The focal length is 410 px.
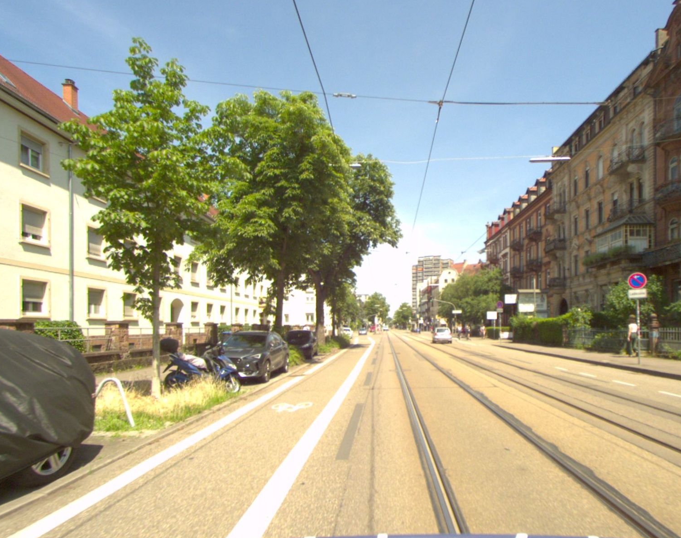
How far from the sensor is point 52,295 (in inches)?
760

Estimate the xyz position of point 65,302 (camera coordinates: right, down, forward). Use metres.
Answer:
(-12.19, 1.67, 20.00)

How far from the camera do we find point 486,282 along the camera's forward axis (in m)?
52.4

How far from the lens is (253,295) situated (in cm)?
4602

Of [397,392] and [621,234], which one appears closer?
[397,392]

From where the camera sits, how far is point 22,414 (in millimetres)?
4196

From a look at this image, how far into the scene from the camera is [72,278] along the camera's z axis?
20.6 metres

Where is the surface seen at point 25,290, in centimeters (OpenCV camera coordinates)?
(-1255, 102, 1818)

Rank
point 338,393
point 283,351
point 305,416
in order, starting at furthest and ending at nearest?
point 283,351 → point 338,393 → point 305,416

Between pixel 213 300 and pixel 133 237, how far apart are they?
95.2ft

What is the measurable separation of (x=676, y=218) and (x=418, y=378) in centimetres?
2251

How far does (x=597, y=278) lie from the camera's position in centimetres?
2871

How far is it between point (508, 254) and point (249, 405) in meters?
54.8

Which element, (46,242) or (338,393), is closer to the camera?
(338,393)

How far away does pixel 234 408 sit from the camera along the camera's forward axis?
9.05m

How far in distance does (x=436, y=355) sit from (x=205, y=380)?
1472 centimetres

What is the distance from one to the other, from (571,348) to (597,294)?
7.32m

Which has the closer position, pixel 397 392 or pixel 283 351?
pixel 397 392

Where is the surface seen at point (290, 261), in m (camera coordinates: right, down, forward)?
(-2.00, -0.23, 18.12)

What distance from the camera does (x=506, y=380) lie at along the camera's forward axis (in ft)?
37.1

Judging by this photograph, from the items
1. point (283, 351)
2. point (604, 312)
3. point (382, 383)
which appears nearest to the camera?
point (382, 383)

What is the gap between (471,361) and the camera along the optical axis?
58.7 feet

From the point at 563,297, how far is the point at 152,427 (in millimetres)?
40713
